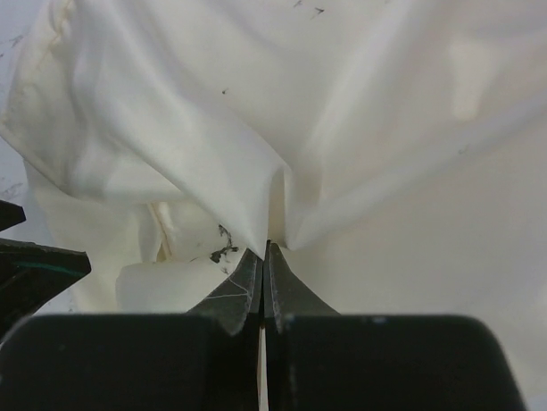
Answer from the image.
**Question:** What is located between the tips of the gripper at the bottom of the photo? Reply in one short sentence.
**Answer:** A fold of the fabric is between the gripper's tips.

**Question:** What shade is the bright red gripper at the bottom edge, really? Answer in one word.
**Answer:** Black

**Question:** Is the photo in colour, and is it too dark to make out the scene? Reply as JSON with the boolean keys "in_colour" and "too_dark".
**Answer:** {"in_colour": true, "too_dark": false}

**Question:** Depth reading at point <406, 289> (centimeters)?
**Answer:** 23cm

